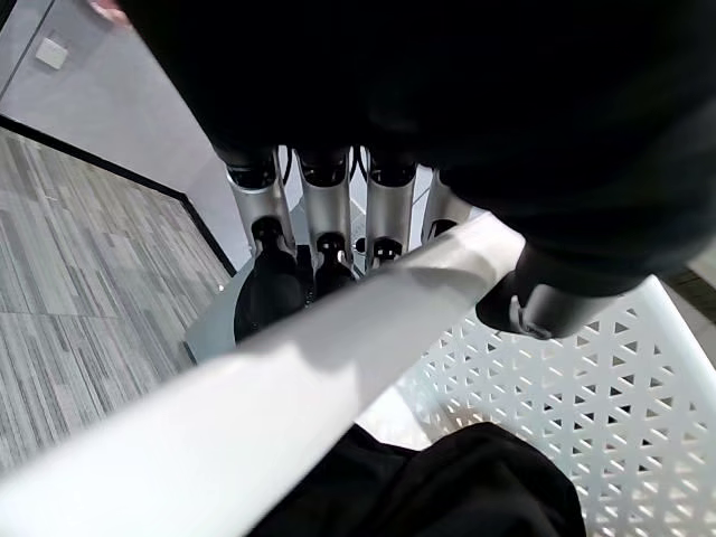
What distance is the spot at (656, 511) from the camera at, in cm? 18.4
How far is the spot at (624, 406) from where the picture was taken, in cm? 18.4
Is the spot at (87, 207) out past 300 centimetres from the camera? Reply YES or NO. NO
